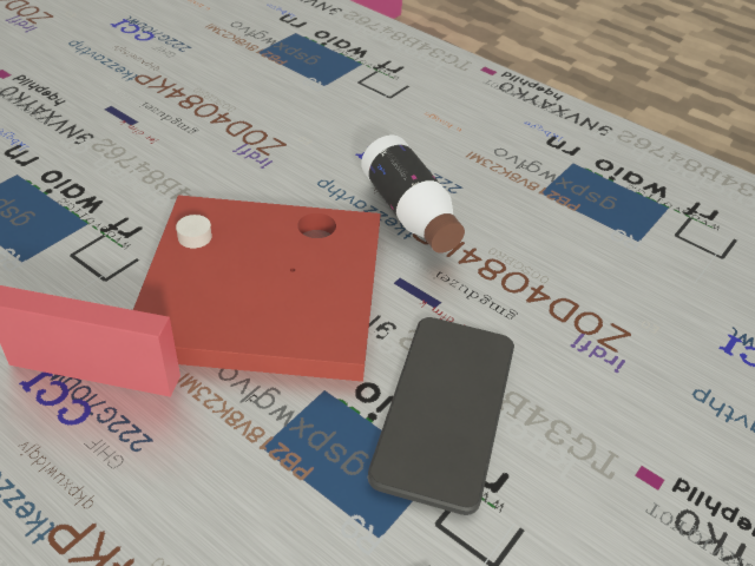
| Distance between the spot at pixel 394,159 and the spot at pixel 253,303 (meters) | 0.181 |
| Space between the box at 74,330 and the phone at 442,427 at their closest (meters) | 0.143 |
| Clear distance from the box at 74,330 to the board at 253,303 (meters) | 0.005 |
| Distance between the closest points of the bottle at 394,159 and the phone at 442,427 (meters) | 0.066 |
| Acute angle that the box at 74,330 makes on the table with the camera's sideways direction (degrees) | 11 |
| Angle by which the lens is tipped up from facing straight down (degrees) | 45 |
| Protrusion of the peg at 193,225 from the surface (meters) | 0.012 |
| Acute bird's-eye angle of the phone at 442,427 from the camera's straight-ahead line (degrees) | 13 |
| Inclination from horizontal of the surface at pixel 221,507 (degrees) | 0 |
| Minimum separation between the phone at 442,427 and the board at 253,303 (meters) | 0.024 |
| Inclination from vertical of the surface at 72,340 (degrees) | 0 |
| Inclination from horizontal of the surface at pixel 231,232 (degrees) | 0 |
